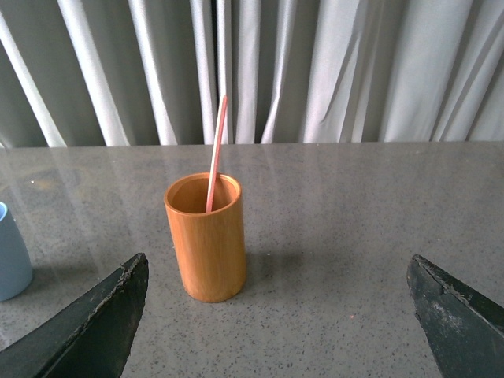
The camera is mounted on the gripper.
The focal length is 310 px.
Along the approach axis only, how far from the fingertips to the blue cup at (16, 273)? Answer in centimeters. Just the number.
19.4
What left/right and up/down correction puts the blue cup at (16, 273) dead ahead of the jaws? Answer in centimeters. Just the number. Count right and up as positive.
[-28.8, -19.9]
